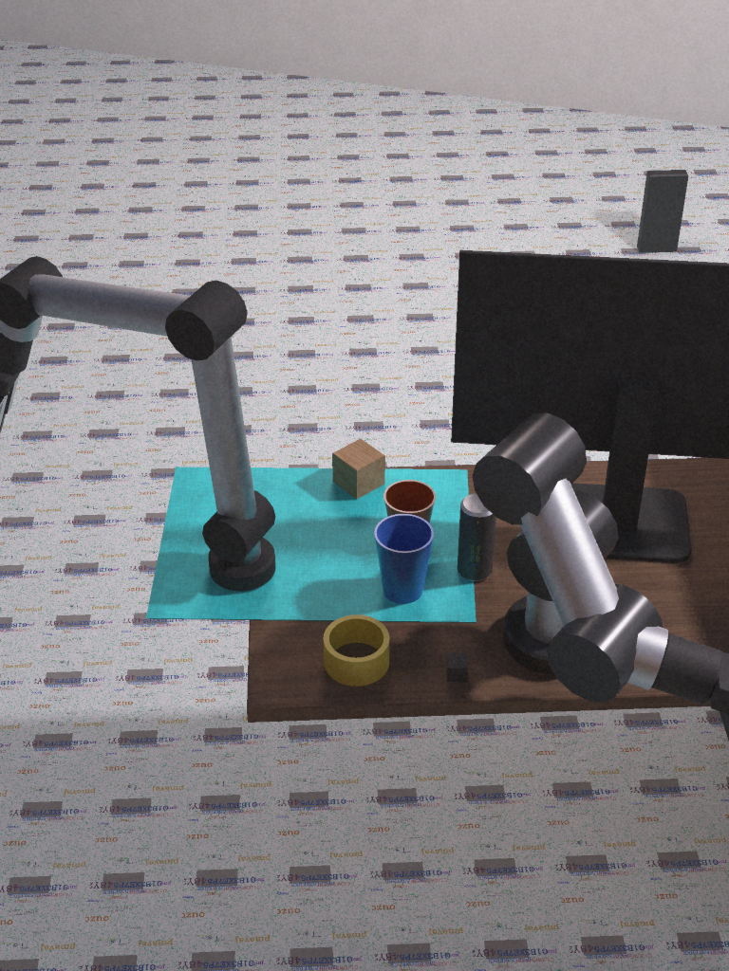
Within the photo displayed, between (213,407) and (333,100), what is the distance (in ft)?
10.521

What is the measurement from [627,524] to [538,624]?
0.307m

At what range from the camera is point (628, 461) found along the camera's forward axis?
2.107 meters

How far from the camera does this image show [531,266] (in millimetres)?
1946

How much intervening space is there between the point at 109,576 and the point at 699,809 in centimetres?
130.4

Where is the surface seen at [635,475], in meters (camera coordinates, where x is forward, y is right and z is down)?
(2.123, 0.407, -0.015)

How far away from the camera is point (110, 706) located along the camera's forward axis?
273.8 centimetres

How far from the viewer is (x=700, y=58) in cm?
460.0

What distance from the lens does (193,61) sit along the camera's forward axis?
5141mm

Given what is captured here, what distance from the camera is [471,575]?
211.0 centimetres

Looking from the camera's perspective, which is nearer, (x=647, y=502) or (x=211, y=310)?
(x=211, y=310)

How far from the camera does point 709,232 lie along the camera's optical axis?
4.166m

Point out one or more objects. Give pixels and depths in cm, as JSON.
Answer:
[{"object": "cube", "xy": [359, 468], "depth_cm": 223.5}, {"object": "can", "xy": [476, 540], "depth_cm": 206.5}]

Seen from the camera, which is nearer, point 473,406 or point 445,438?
point 473,406

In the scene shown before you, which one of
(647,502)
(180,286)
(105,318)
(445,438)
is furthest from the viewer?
(180,286)

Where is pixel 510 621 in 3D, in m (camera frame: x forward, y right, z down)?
(2.008, 0.207, 0.193)

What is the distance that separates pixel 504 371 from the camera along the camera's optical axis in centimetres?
206.0

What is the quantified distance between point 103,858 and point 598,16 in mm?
3295
